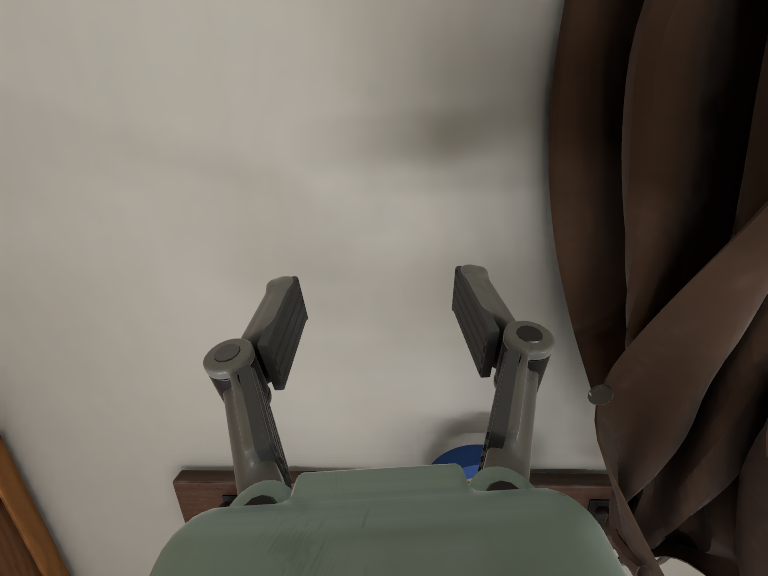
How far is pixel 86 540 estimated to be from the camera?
419mm

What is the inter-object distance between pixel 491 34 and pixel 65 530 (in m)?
0.758

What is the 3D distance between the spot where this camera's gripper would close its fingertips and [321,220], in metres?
0.166

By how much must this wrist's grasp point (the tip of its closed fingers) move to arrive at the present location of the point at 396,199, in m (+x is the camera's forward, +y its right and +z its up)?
(0.133, 0.013, 0.086)

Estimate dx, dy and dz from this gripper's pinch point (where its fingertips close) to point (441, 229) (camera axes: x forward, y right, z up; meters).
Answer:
(0.139, 0.055, 0.060)

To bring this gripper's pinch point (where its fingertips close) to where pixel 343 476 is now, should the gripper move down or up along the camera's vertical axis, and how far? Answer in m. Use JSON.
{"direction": "down", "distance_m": 0.028}

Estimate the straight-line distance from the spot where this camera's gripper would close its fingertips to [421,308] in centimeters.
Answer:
16.8

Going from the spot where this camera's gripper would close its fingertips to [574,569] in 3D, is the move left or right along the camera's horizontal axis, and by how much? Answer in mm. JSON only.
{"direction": "right", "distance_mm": 28}

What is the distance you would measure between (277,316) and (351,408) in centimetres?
25.6

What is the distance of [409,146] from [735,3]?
7.41 inches

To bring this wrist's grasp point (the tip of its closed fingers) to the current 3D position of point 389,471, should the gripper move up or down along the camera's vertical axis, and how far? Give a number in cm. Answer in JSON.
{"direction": "down", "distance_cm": 2.8}

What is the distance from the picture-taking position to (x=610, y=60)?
0.691 ft

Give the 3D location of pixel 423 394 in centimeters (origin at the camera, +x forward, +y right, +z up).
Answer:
(32.8, 4.3, -11.5)

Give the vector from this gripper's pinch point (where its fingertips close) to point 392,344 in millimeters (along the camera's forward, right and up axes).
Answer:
(176, 11, -51)

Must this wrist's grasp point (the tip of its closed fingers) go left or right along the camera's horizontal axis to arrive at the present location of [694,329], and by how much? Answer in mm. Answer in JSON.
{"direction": "right", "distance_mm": 173}

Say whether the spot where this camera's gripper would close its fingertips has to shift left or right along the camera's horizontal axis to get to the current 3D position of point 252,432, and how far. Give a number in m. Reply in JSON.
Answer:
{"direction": "left", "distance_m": 0.030}

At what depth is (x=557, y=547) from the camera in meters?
0.043

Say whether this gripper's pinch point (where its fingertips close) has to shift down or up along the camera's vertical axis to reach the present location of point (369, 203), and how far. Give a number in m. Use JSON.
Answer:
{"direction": "up", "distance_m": 0.083}

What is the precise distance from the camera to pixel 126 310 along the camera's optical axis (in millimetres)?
312

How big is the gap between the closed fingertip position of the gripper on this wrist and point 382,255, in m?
0.153
